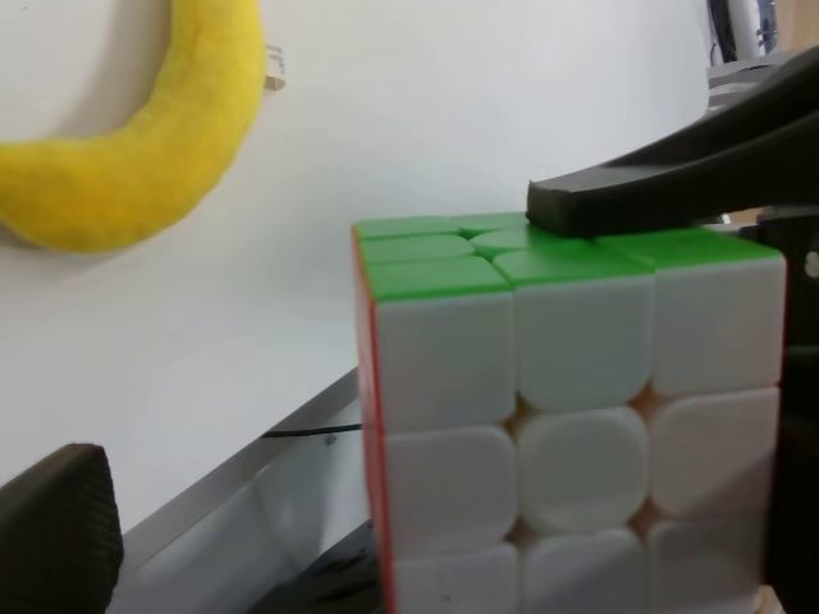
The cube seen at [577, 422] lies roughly 2.5cm from the fingertips.
